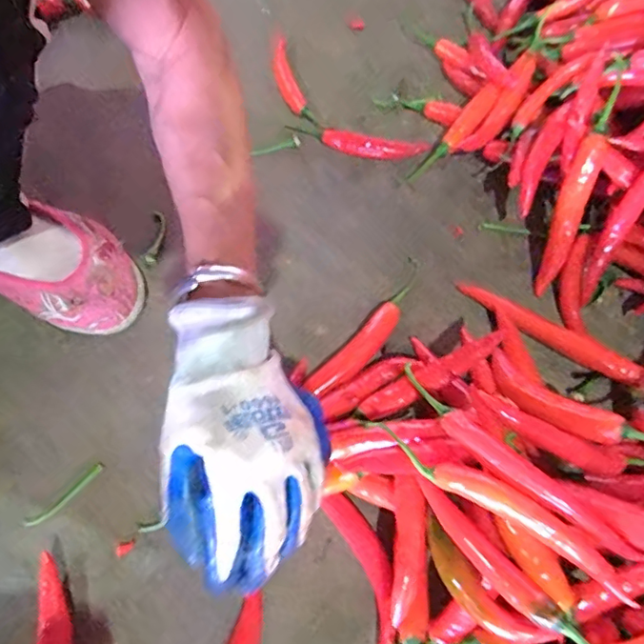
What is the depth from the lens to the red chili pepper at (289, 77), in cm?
56.7
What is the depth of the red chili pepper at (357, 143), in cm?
53.2
